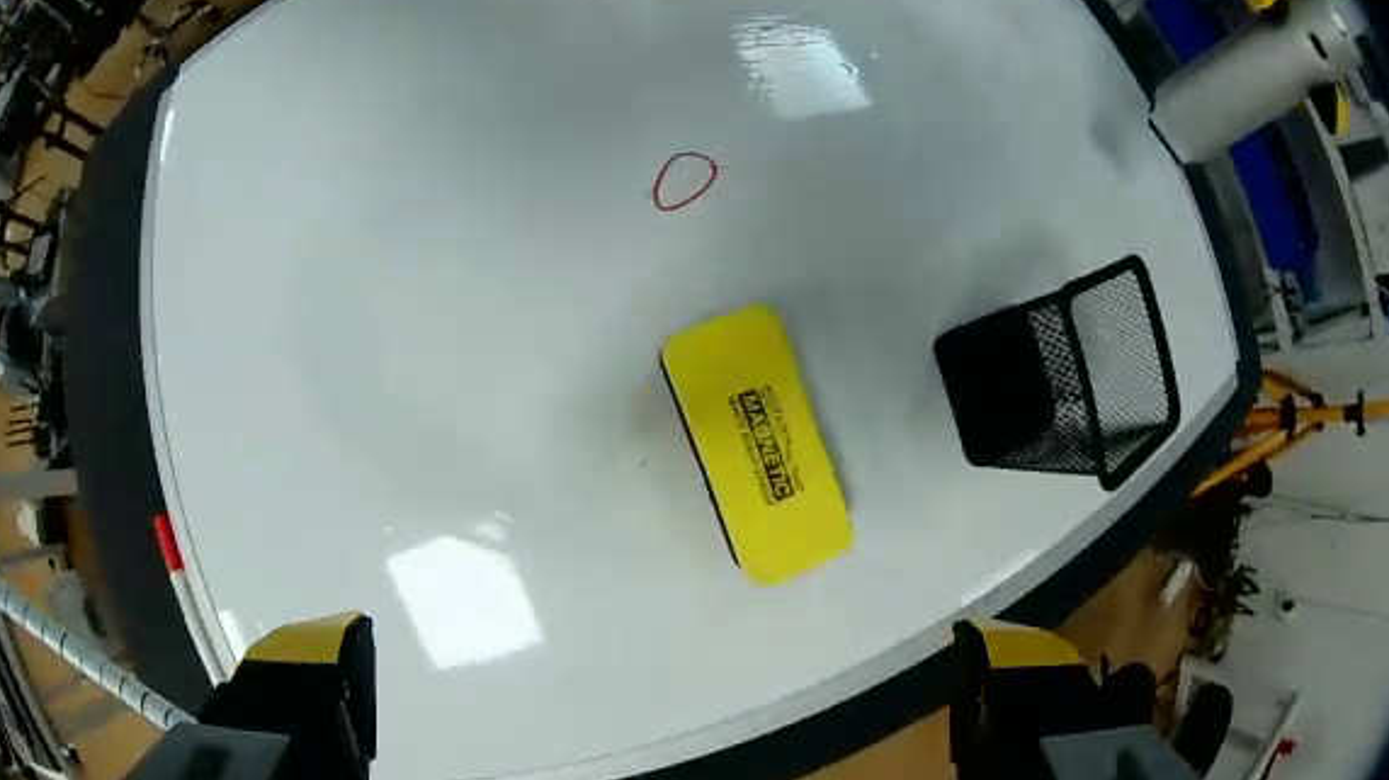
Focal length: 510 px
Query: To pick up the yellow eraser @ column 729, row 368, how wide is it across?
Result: 48 millimetres
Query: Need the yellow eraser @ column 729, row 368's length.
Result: 108 millimetres
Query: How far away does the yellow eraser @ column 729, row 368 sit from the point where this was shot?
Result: 200 millimetres
